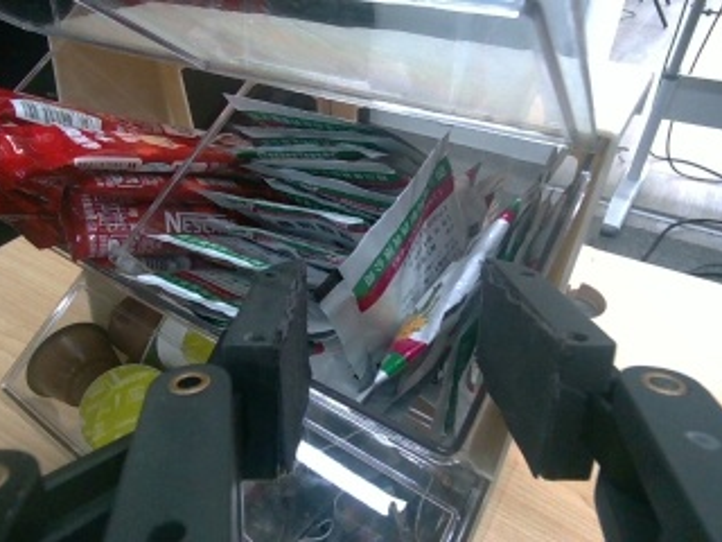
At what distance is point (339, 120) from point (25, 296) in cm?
43.7

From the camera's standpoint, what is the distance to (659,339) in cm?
40.3

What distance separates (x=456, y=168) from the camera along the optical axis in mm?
167

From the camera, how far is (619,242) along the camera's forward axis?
157.9 cm

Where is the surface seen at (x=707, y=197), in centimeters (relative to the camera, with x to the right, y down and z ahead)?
(123.0, -26.1, 175.1)

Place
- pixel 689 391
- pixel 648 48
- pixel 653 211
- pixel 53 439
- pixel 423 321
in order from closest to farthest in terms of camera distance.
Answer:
pixel 689 391 → pixel 423 321 → pixel 53 439 → pixel 653 211 → pixel 648 48

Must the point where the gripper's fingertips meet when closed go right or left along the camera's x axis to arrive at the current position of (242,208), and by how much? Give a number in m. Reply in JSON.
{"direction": "left", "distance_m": 0.052}

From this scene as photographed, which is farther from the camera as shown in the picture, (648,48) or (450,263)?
(648,48)

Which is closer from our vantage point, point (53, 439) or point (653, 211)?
point (53, 439)

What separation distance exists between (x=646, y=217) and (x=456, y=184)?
178.3 cm

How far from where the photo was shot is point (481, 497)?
0.188 metres

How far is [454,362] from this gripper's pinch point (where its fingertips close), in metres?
0.036

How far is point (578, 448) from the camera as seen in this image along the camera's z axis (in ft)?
0.225

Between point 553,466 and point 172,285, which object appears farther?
point 172,285

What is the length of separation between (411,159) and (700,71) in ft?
6.624

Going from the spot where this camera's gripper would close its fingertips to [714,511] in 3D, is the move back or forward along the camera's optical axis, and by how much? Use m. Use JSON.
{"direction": "back", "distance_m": 0.070}

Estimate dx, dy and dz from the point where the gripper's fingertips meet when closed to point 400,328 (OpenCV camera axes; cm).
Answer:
(0.5, 1.0, 4.3)

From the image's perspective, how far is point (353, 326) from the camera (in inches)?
5.64

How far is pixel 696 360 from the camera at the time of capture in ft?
1.267

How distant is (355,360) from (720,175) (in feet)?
7.310

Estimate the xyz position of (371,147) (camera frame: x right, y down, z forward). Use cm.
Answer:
(0.3, -4.3, 17.0)

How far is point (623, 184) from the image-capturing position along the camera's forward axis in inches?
69.93

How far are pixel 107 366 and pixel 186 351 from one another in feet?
0.186

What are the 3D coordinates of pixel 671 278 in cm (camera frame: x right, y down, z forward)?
(29.1, 0.7, 46.2)

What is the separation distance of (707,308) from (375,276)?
1.360ft

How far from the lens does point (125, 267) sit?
6.65 inches

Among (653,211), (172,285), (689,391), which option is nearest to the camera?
(689,391)
